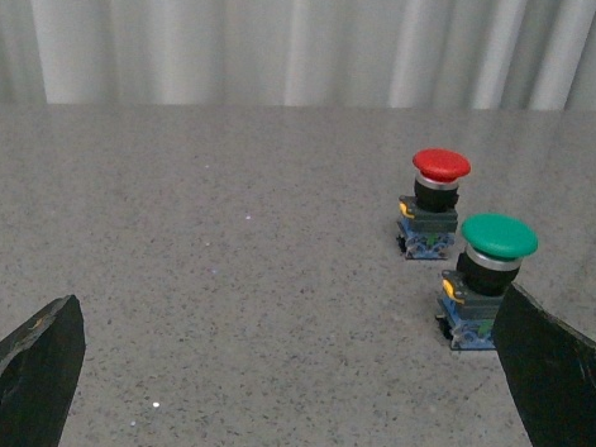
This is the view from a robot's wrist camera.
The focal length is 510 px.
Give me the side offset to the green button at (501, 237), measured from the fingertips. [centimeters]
Right 13cm
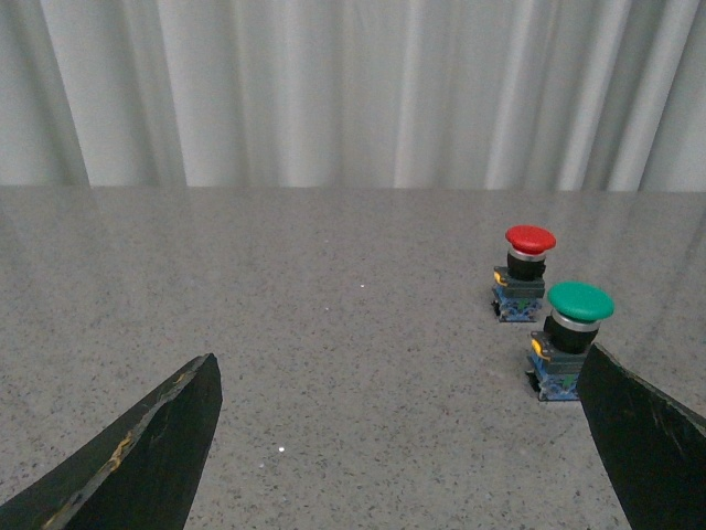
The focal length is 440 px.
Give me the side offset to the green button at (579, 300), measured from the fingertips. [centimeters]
Right 13cm
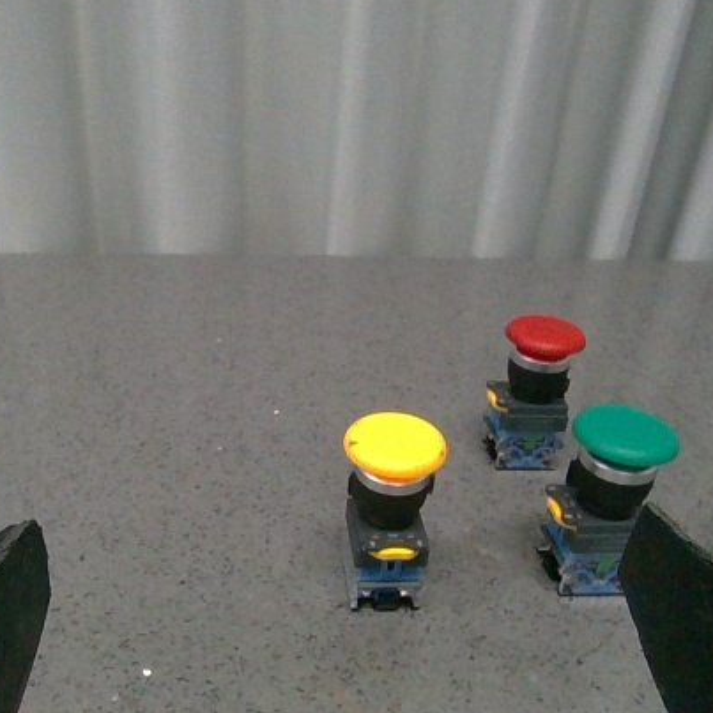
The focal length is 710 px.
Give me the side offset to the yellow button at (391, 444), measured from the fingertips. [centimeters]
Right 4cm
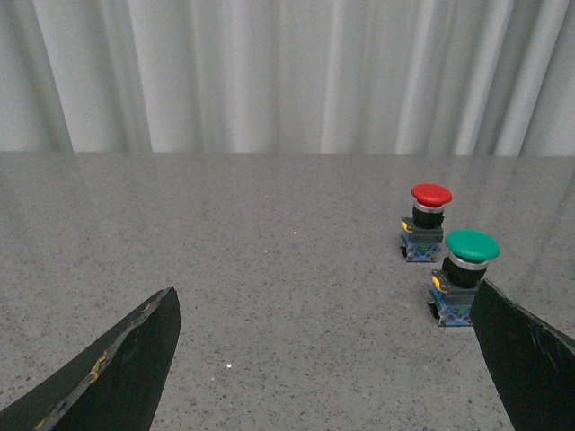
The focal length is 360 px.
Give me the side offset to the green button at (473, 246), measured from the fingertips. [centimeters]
Right 13cm
